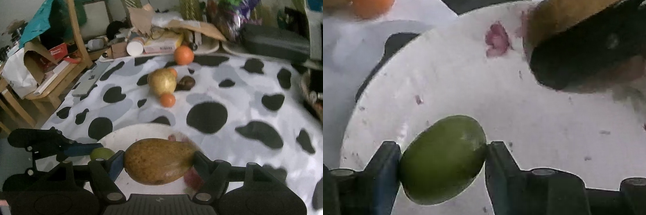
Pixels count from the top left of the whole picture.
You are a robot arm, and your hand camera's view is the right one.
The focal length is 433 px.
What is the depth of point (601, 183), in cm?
18.8
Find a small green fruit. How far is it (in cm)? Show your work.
Location: (443, 159)
Endpoints: (423, 131), (463, 189)
Apparent size = √((463 - 423)² + (189 - 131)²) = 70 px
True size ≈ 2.4 cm
Depth = focal length · true size / apparent size = 433 · 2.4 / 70 = 14.8 cm
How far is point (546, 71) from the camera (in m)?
0.135
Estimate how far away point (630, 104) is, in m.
0.220
